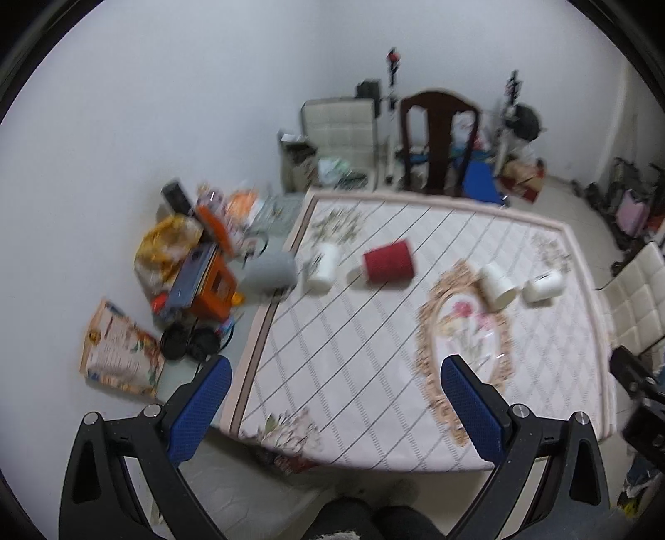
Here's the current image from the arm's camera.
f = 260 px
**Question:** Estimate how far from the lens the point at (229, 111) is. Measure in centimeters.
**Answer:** 66.1cm

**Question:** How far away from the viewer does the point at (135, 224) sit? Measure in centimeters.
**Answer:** 43.7cm

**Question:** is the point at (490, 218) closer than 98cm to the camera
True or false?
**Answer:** true

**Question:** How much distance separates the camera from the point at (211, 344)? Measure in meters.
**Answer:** 0.513m

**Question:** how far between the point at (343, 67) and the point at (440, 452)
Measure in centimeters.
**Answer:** 240.0cm

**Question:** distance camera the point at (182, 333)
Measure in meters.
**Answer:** 0.521m

